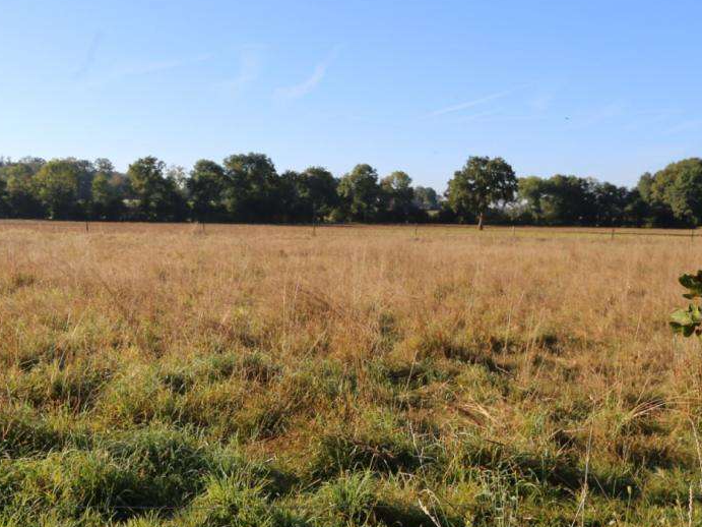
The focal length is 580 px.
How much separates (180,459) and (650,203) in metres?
91.8

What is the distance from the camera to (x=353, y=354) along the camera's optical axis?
5.91m

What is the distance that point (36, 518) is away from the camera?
124 inches

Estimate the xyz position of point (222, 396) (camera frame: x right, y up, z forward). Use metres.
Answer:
(-1.07, -1.08, 4.75)

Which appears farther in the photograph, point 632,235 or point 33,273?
point 632,235

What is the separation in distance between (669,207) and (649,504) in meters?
89.3

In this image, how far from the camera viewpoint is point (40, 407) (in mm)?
4388

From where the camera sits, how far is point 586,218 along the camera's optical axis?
274 feet

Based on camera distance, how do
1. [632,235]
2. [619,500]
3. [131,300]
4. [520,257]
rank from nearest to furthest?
1. [619,500]
2. [131,300]
3. [520,257]
4. [632,235]

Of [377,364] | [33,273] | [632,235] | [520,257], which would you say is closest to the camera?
[377,364]

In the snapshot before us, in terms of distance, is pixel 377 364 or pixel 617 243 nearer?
pixel 377 364

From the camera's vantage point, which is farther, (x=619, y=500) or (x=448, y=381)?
(x=448, y=381)

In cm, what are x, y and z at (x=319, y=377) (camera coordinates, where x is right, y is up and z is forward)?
(-31, -101, 526)

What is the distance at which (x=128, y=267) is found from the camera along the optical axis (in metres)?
10.2

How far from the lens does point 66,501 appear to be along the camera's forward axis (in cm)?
328

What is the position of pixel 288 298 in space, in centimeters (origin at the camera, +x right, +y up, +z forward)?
(-90, -48, 798)

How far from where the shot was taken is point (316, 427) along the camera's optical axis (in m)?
4.35

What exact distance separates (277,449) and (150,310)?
3.34m

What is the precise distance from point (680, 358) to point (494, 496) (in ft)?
11.9

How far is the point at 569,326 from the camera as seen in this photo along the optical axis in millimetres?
7948

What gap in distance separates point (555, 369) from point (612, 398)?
877 millimetres

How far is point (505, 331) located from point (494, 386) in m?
1.54

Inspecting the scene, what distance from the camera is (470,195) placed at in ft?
238
